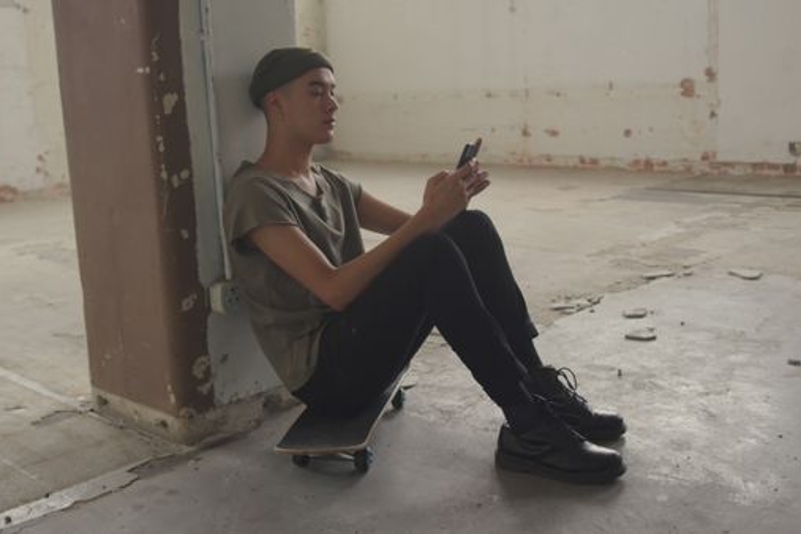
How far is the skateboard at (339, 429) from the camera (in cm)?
208.6
